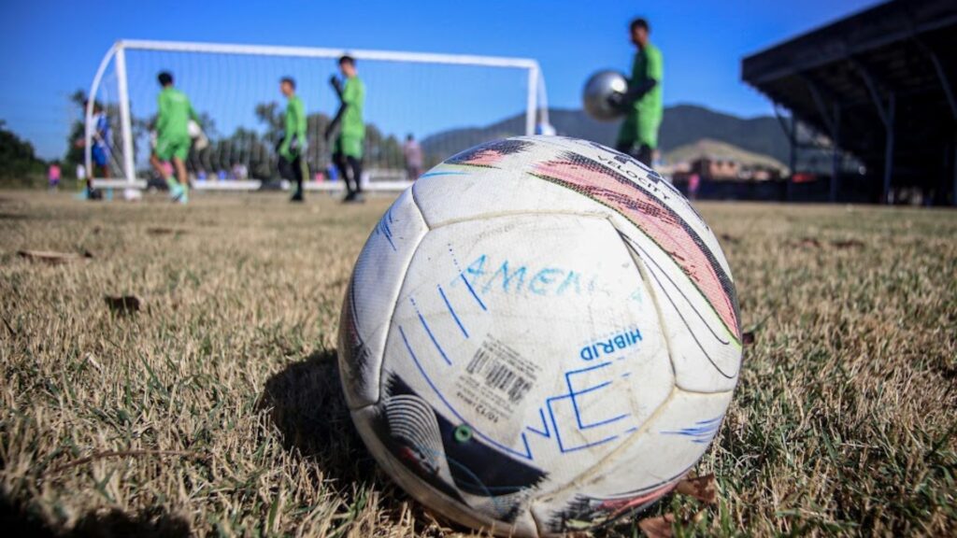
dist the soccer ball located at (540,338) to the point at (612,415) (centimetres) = 5.7
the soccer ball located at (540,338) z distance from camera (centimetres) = 34.4
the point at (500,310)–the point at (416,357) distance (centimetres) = 5.2
